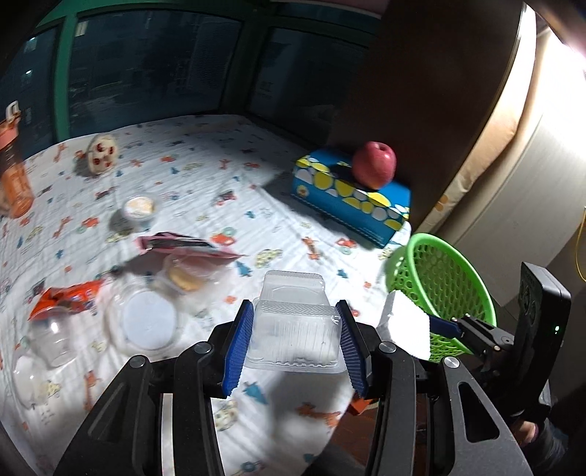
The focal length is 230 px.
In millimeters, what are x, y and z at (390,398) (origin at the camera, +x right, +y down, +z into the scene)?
(28, 43, 50)

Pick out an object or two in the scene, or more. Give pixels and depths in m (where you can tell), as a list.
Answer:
- small lidded cup (138, 209): 0.282 m
- patterned tablecloth (220, 176): 0.437 m
- clear plastic clamshell box (293, 330)
- foam (403, 326): 0.174 m
- orange wrapper (70, 297)
- red apple (374, 170): 0.345 m

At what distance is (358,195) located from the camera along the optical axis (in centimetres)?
37.1

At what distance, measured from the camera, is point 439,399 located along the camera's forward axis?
0.167ft

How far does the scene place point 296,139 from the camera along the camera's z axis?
69.4 cm

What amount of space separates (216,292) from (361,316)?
7.75 inches

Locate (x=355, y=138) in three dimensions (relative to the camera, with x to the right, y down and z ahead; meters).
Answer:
(0.148, -0.262, 0.474)

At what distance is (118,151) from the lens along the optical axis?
0.41 metres

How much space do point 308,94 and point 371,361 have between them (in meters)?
0.77

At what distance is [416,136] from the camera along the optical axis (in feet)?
1.28

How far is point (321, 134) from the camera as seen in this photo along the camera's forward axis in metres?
0.66

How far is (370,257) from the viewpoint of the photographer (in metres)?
0.39

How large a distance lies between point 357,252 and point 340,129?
0.31 metres

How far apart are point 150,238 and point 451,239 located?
2.926 ft

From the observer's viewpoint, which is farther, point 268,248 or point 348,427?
point 348,427

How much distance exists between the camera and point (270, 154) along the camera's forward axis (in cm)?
56.6

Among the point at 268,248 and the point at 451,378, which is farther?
the point at 268,248
